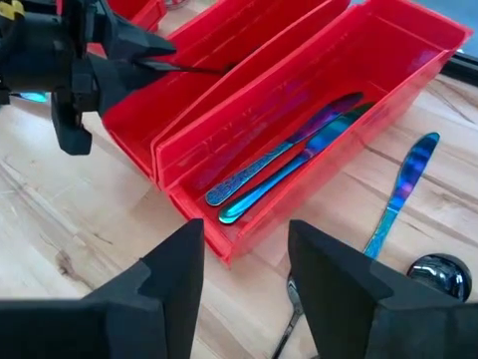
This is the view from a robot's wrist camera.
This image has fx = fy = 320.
Which sideways move, left or right, lines the gripper up with the red bin located at (307, 51)? right
left or right: which way does the red bin located at (307, 51) go to reach the slim utensil located at (221, 192)? left
Measured directly from the gripper's fingertips, is the knife located at (238, 205) at most 10 cm away? no
